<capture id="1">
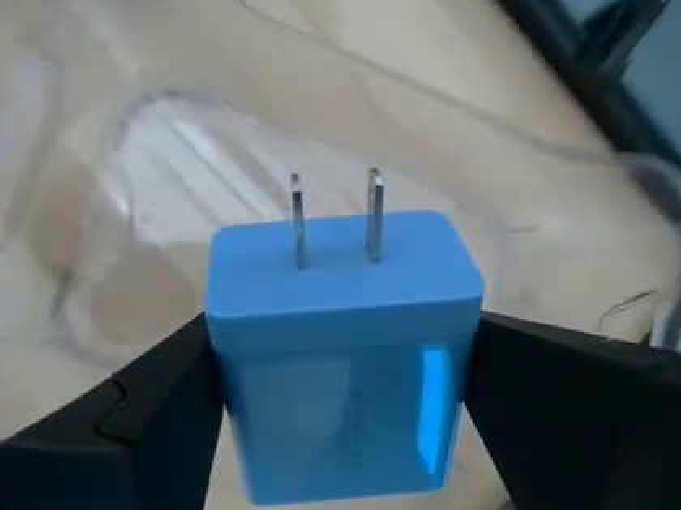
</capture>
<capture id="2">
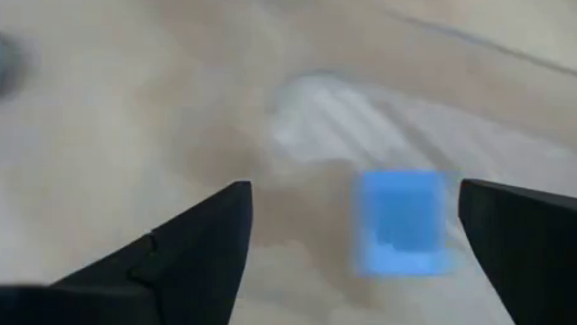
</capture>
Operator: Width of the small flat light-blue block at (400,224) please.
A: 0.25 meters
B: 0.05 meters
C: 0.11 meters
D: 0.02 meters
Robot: B
